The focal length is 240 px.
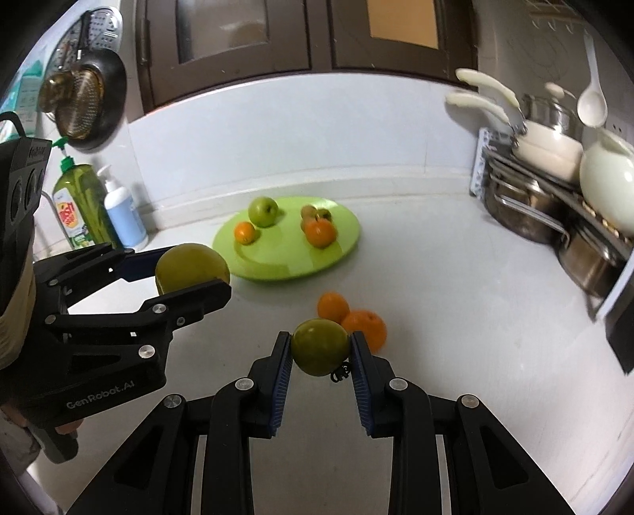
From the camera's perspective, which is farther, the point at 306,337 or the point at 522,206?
the point at 522,206

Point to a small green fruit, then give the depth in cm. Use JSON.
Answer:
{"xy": [320, 347], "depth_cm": 10.5}

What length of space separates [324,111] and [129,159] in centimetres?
40.5

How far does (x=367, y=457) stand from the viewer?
0.145m

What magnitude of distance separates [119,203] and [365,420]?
0.492 metres

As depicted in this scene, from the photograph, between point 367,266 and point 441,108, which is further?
point 441,108

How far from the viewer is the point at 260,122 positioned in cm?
36.5

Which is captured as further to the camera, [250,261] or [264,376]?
[250,261]

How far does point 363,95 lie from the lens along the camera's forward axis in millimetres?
349

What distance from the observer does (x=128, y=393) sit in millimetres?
62

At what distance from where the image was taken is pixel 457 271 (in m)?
0.295

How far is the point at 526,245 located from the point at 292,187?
463mm

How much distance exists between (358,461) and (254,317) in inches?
7.15

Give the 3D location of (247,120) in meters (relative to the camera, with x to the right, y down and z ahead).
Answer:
(-0.129, -0.270, 0.359)

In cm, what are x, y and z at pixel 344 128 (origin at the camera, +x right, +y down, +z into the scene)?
(4.4, -26.4, 39.1)

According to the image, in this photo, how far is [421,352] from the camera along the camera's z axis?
21.2 centimetres

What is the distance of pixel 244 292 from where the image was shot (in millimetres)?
292

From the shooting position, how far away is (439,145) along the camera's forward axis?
1.381 ft
